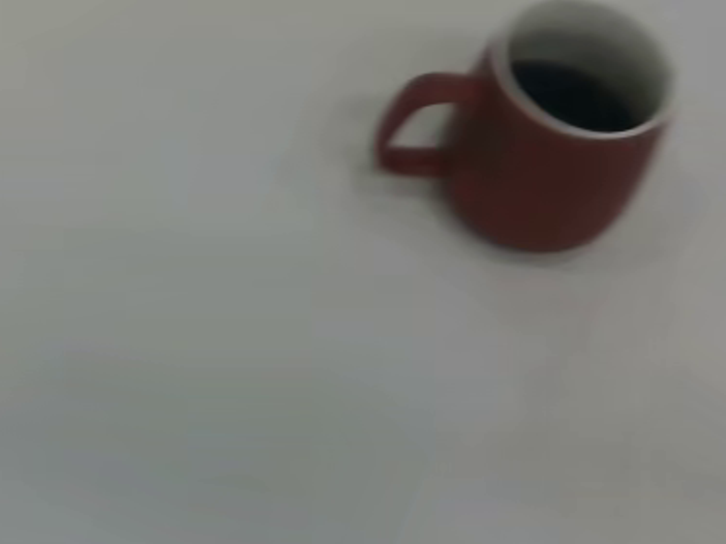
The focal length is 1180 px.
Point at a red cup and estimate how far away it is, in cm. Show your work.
Location: (550, 138)
Endpoints: (473, 70), (638, 186)
Apparent size = √((638 − 473)² + (186 − 70)²) = 202 px
Real size ≈ 8.9 cm
Distance from the camera = focal length × real size ÷ apparent size = 1180 × 8.9 ÷ 202 = 52.0 cm
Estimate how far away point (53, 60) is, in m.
0.607
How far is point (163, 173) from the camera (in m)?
0.582
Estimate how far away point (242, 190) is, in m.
0.580
